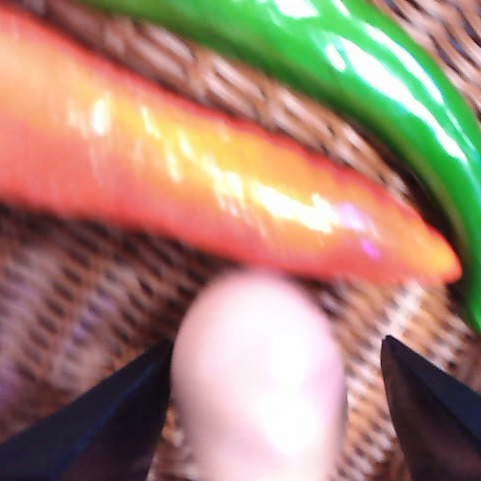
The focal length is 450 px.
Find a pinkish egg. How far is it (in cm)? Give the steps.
Position in the image: (257, 376)
Opposite edges: (171, 375), (344, 375)
Size in the image = 344 - 171 = 173 px
Physical size ≈ 4.0 cm
Distance from the camera = focal length * physical size / size in the image = 450 * 4.0 / 173 = 10.4 cm
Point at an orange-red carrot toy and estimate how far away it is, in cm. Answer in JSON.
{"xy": [182, 180], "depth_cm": 9.9}
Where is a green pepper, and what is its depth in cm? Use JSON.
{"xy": [402, 111], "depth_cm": 10.7}
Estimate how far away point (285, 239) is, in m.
0.109
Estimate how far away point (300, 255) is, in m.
0.113
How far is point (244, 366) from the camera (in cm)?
9.8
